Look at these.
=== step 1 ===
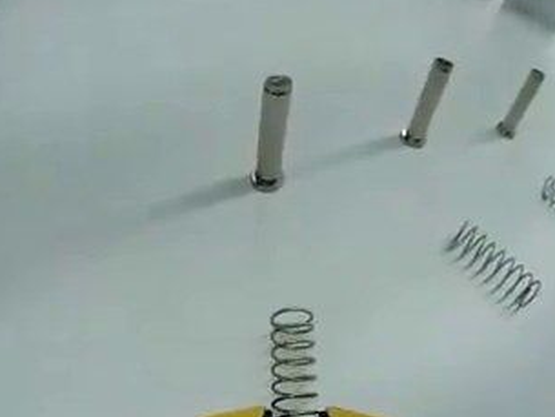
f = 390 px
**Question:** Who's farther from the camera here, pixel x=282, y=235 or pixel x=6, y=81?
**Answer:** Farther: pixel x=6, y=81

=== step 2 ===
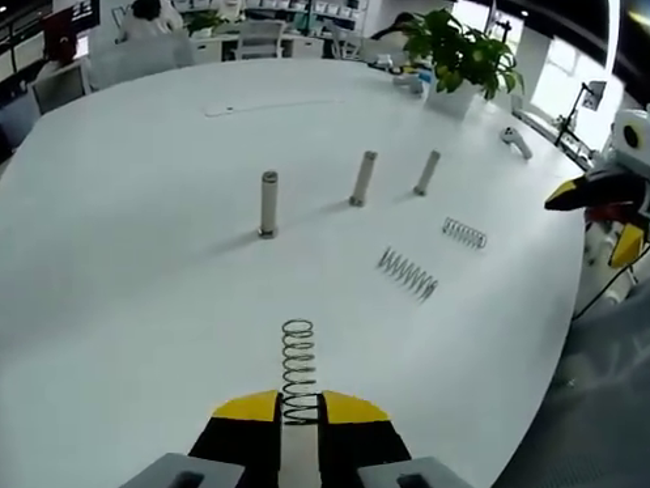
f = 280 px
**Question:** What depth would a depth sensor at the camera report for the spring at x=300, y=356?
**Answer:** Estimated at 16.3 centimeters.

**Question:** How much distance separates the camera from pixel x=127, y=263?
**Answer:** The depth is 18.6 centimeters.

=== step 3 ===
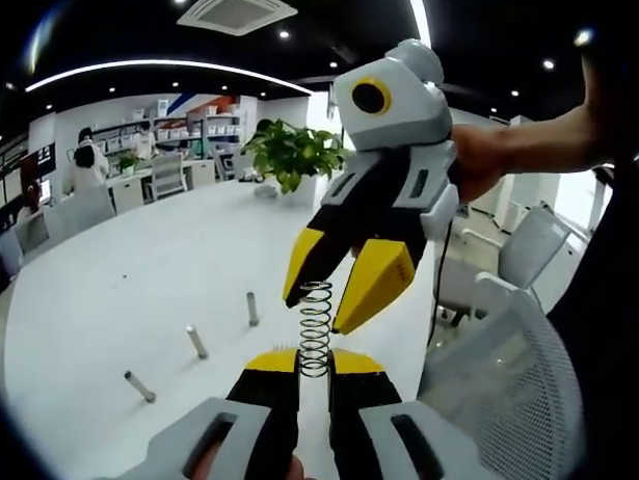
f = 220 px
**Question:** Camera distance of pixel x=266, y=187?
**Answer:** I'd estimate 95.3 centimeters.

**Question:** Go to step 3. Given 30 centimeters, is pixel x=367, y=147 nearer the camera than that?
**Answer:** yes

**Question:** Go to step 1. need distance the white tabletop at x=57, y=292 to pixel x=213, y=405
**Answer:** Just about 8.4 centimeters.

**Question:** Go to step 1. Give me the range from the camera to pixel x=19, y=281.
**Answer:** 14.6 centimeters, roughly.

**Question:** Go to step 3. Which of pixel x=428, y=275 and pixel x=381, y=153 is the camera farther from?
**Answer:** Pixel x=428, y=275 is further.

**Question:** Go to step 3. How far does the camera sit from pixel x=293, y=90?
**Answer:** Around 541.8 centimeters.

